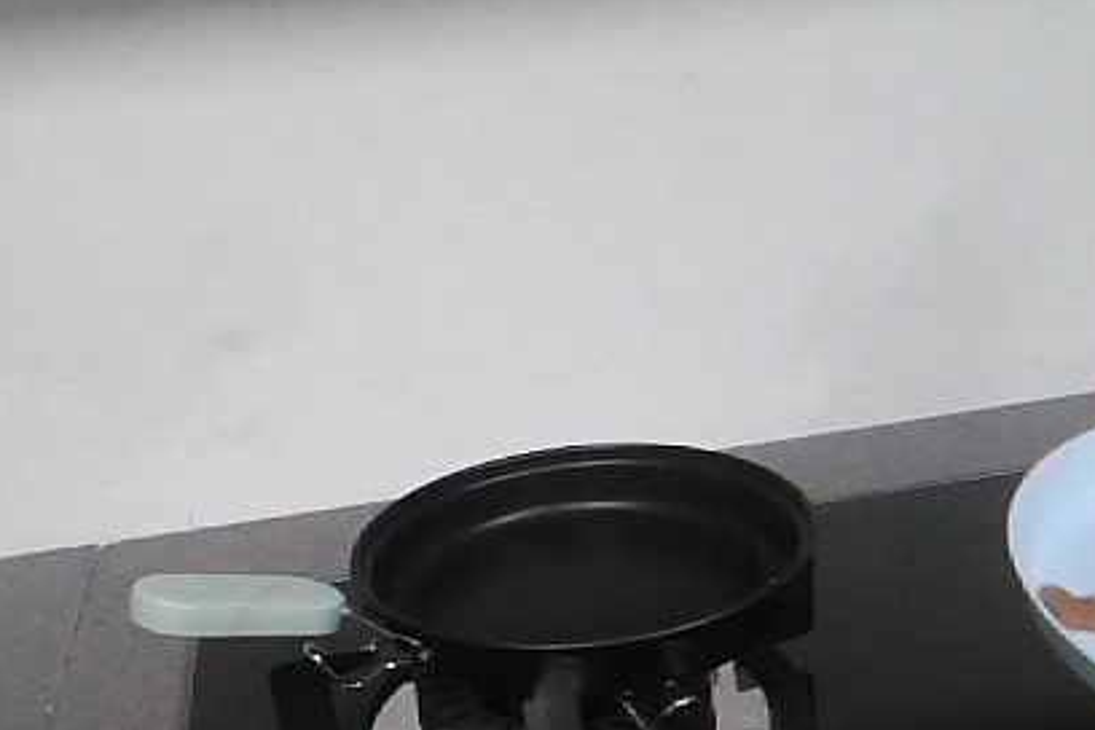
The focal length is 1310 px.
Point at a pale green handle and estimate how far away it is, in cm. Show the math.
Pixel: (167, 602)
Opposite edges: (130, 606), (344, 606)
Apparent span = 344 − 130 = 214 px
Physical span ≈ 6.5 cm
Distance from the camera = focal length × physical span / apparent span = 1310 × 6.5 / 214 = 39.8 cm
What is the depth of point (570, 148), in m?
0.674
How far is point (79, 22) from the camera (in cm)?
60.8
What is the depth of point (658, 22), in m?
0.654
